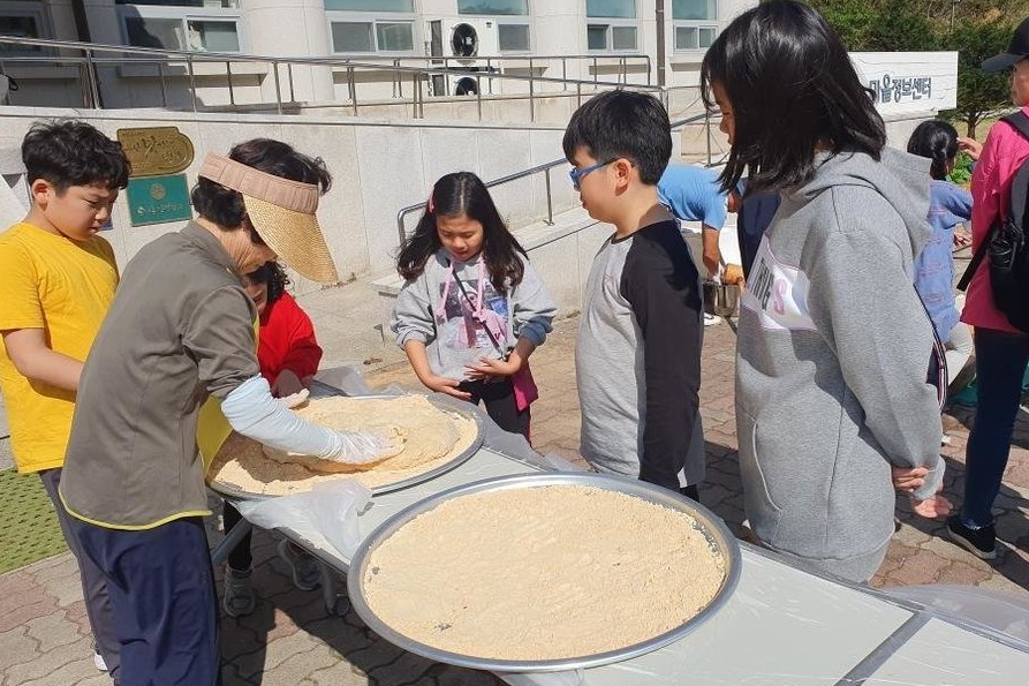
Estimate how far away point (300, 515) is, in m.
1.954
